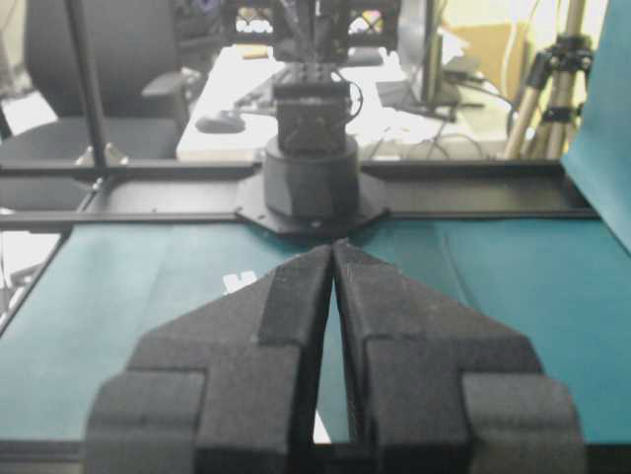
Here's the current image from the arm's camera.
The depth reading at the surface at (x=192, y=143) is 108.8 centimeters.
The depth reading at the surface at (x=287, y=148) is 70.3 centimeters.
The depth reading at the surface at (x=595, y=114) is 76.3 centimeters.
